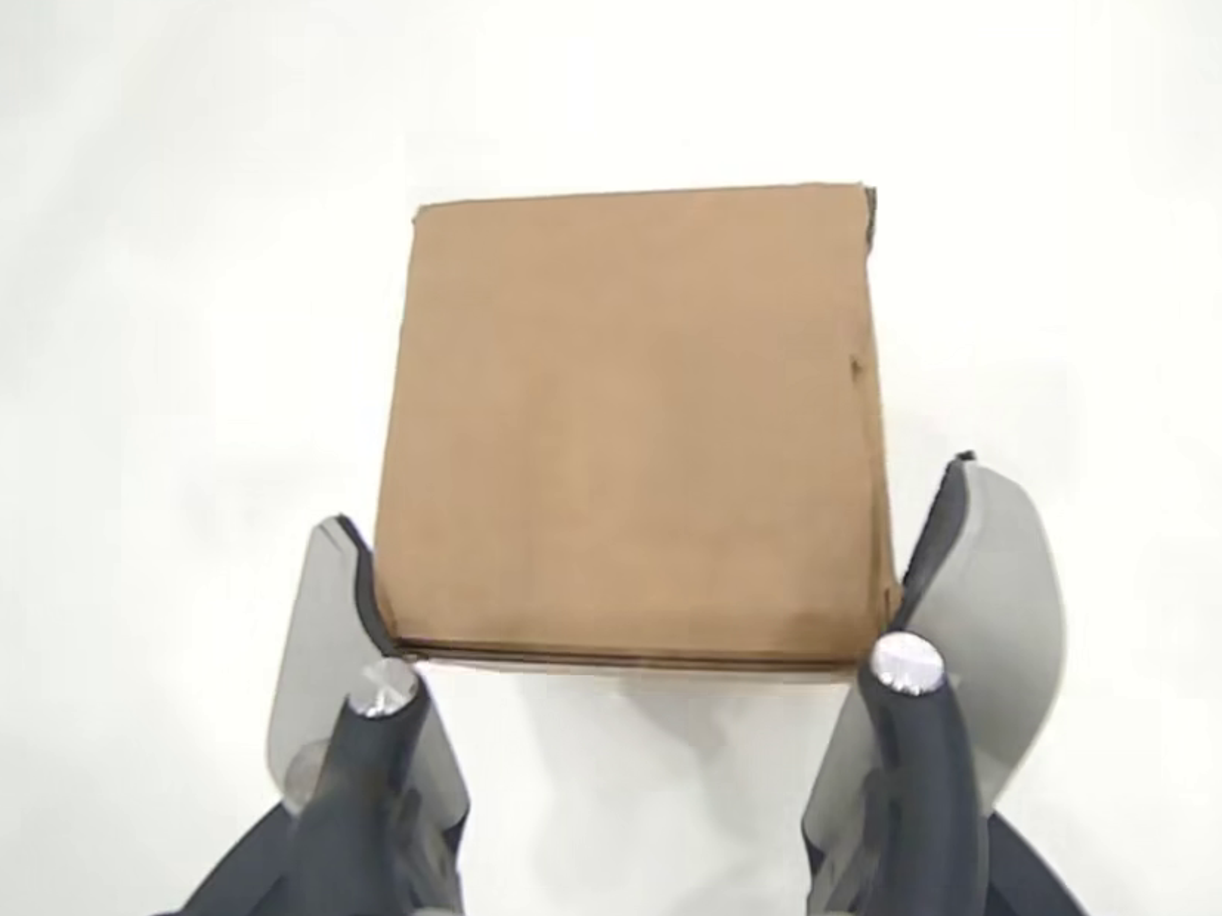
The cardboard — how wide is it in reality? 7.9 centimetres.
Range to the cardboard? 11.0 centimetres.
